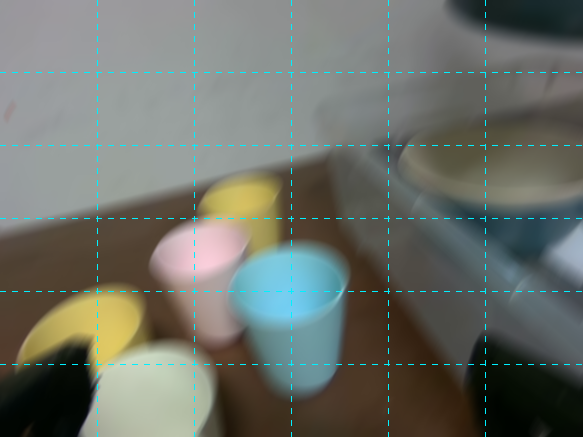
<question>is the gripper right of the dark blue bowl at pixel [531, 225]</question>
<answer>no</answer>
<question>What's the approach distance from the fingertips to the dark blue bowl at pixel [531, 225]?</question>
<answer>The dark blue bowl at pixel [531, 225]: 21.3 cm.</answer>
